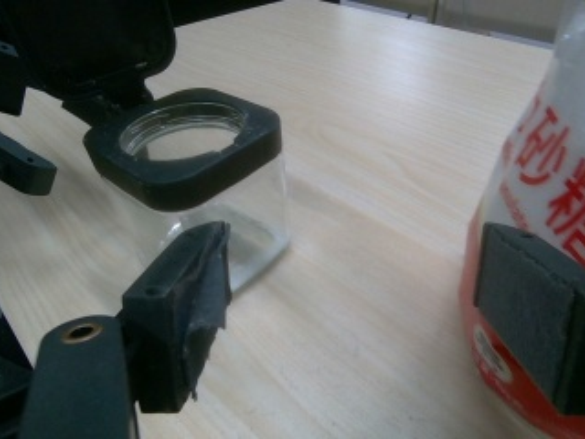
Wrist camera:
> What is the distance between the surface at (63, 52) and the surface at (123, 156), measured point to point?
6.7 cm
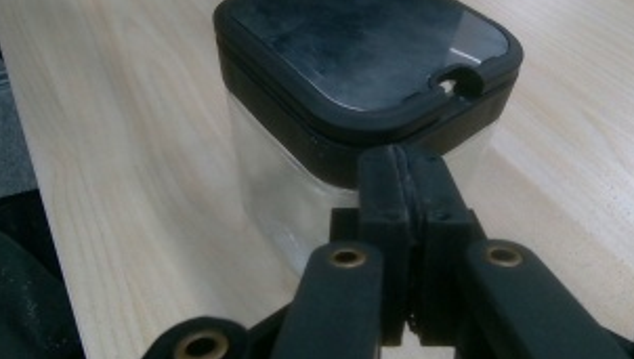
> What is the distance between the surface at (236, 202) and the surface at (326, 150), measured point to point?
9.7 cm
